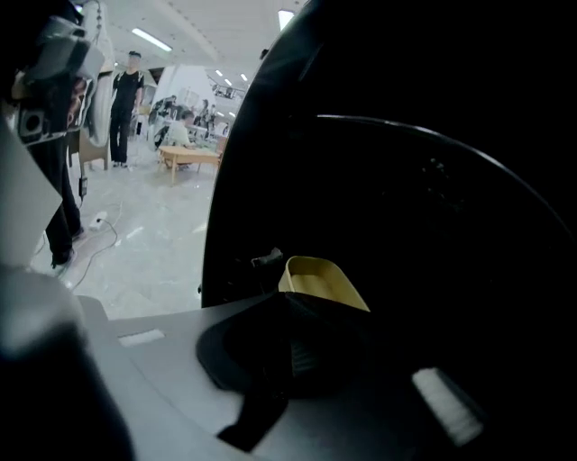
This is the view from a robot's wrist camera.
What's the distance from my viewpoint to pixel x=181, y=161?
A: 41.5 in B: 62.8 in C: 27.4 in

B

Depth estimate for pixel x=179, y=156, please.
A: 253.8 in B: 122.0 in C: 527.8 in D: 58.7 in

D

what is distance of pixel x=168, y=231 to the camera
A: 77.2 in B: 38.2 in C: 18.9 in

B

From the camera's point of view, is pixel x=163, y=231 or pixel x=184, y=289 farther away?
A: pixel x=163, y=231 B: pixel x=184, y=289

A

how far away is pixel x=195, y=244 from the camera in this shot
A: 19.4 in B: 9.3 in C: 40.4 in D: 4.5 in

C

distance from camera to pixel x=168, y=226?
A: 154.5 in B: 39.9 in C: 78.5 in

B

